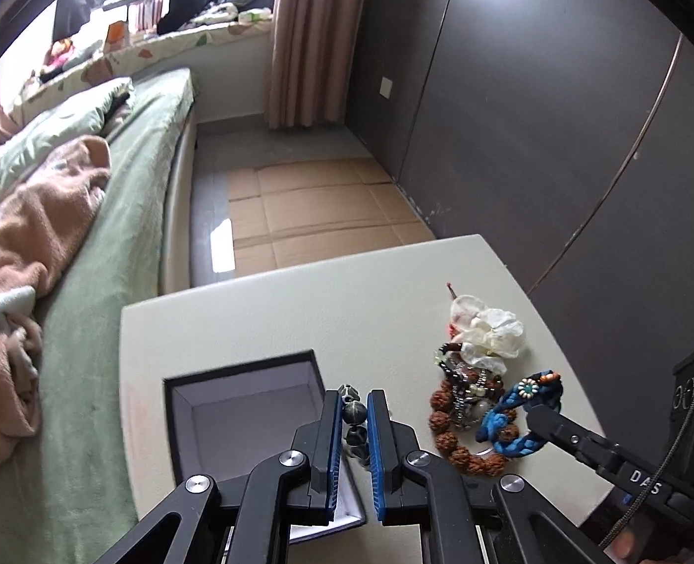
1. From this vantage point, how far off is pixel <209, 195>?
About 43.4 in from the camera.
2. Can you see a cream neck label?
No.
3. Report the depth value at pixel <326, 406>.
Pixel <326, 406> sits about 4.1 in away.
4. Locate the open black box with one point.
<246, 422>
